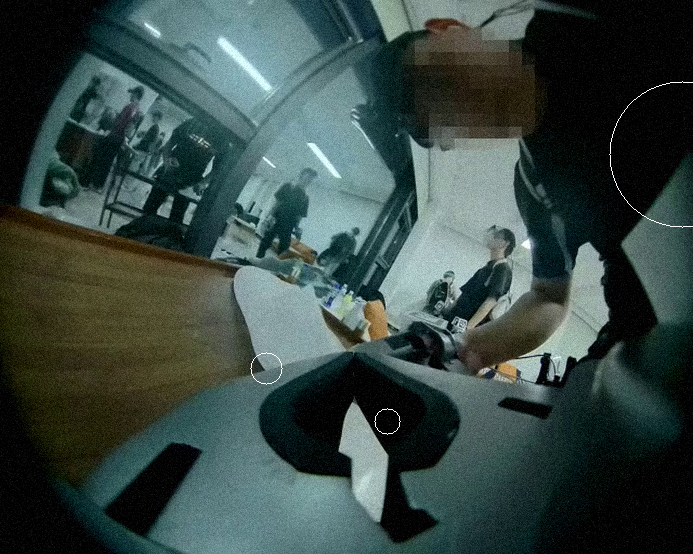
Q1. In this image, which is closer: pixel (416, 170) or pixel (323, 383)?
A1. pixel (323, 383)

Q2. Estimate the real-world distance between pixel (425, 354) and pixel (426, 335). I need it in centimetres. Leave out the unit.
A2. 2.5

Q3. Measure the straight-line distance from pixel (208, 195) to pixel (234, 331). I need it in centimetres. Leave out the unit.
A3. 60.7

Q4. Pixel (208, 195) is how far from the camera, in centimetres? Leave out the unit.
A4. 46.6

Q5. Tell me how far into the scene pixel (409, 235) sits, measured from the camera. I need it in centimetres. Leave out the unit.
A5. 280.2

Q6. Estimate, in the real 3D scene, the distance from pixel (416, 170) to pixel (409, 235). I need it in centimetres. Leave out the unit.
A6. 130.0

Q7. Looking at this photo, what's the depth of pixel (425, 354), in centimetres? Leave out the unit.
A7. 19.0

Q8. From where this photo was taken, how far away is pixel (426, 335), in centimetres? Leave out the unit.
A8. 20.2

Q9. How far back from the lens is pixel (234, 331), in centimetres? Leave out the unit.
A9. 17.8

